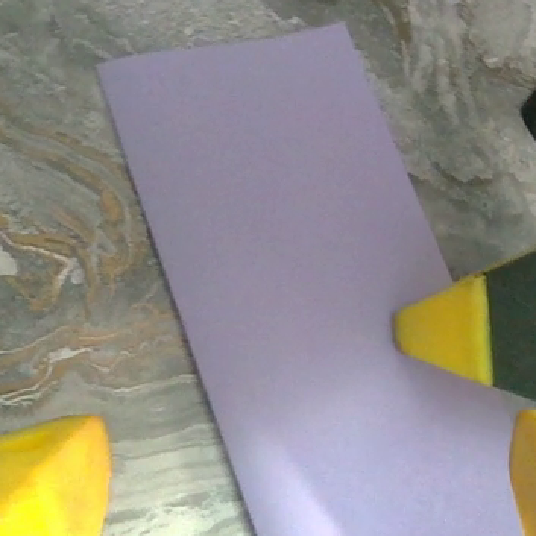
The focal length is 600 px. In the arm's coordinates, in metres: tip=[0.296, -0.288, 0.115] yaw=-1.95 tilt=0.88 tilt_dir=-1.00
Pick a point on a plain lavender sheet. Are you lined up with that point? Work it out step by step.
Plain lavender sheet: pixel (293, 236)
Spot straight below the gripper: (110, 408)
Gap right in the image: about 0.062 m
Gap up in the image: about 0.058 m
Image right, in the arm's axes = (cos(yaw), sin(yaw)) = (cos(-1.95), sin(-1.95)) = (-0.370, -0.929)
Image up, in the arm's axes = (-sin(yaw), cos(yaw)) = (0.929, -0.370)
Move = gap right * image right + gap up * image up = 0.062 * (-0.370, -0.929) + 0.058 * (0.929, -0.370) = (0.031, -0.079) m
Goal = tip + move = (0.296, -0.288) + (0.031, -0.079) = (0.327, -0.367) m
Distance to move = sqrt(0.031^2 + (-0.079)^2) = 0.085 m
Lined up (within 0.02 m)? 0.085 >= 0.02, so no
